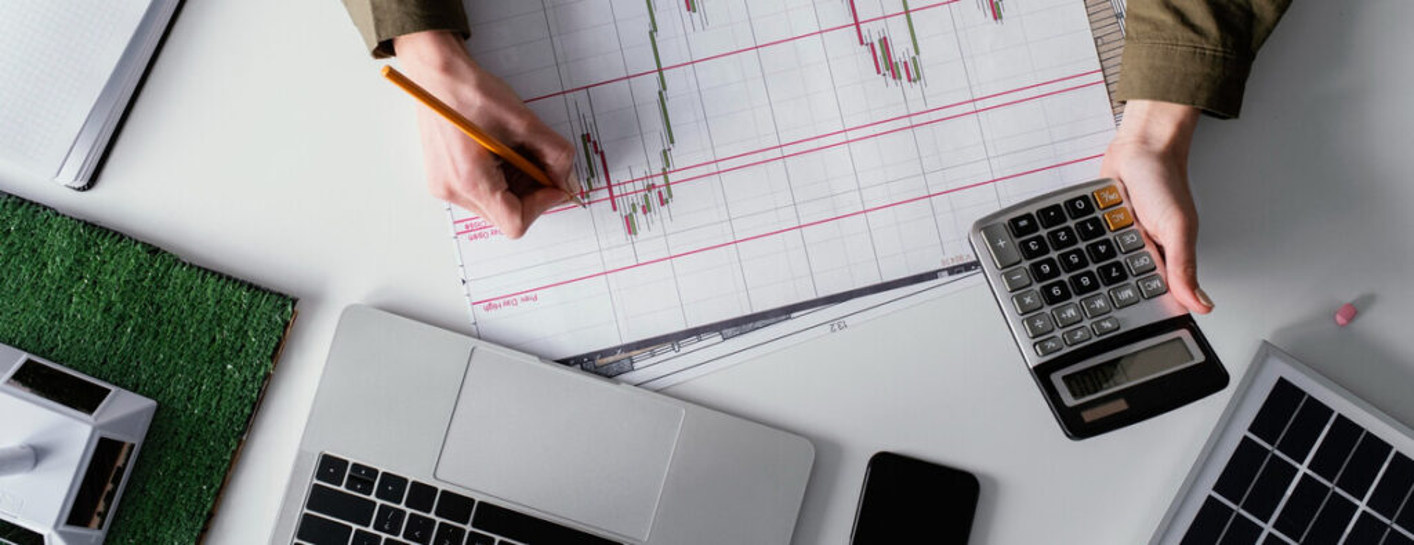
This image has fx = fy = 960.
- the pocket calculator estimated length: 15.2 centimeters
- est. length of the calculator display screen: 7.6 centimeters
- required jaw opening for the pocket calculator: 10.2 centimeters
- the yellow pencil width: 0.7 centimeters
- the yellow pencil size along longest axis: 13.7 centimeters
